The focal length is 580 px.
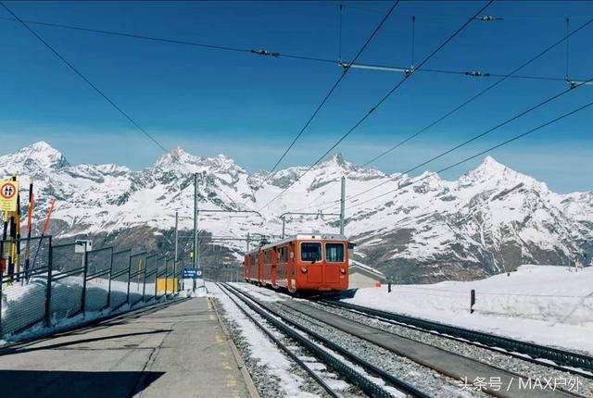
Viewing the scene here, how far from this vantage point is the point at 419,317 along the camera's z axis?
2152 centimetres

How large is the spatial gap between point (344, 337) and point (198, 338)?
367 cm

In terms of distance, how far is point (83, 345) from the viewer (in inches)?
470

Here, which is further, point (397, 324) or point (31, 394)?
point (397, 324)

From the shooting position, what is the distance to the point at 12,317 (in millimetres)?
12484

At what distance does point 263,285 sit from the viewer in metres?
46.4

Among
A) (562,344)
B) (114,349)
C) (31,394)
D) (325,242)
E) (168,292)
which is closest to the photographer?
(31,394)

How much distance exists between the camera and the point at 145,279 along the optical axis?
2567 centimetres

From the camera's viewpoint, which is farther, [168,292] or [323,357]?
[168,292]

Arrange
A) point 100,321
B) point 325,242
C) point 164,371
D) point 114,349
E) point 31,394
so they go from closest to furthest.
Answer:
point 31,394
point 164,371
point 114,349
point 100,321
point 325,242

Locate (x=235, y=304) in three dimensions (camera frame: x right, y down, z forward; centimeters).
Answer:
(-282, 494, 2717)

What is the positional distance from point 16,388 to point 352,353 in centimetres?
623

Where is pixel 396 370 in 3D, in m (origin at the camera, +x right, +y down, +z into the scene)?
(1.74, 3.01, 10.23)

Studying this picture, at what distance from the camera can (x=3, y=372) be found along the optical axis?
891cm

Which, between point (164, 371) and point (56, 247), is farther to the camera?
point (56, 247)

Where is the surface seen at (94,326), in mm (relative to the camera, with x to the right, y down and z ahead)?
(-5453, 3432, 15734)

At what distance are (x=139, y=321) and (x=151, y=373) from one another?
8.74m

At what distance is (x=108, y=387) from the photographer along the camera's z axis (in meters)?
8.23

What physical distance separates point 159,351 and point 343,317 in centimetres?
994

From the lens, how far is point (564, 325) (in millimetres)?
16766

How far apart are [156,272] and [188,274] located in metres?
12.9

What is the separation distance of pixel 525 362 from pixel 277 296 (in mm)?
23306

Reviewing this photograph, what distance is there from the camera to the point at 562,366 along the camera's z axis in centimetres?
1055
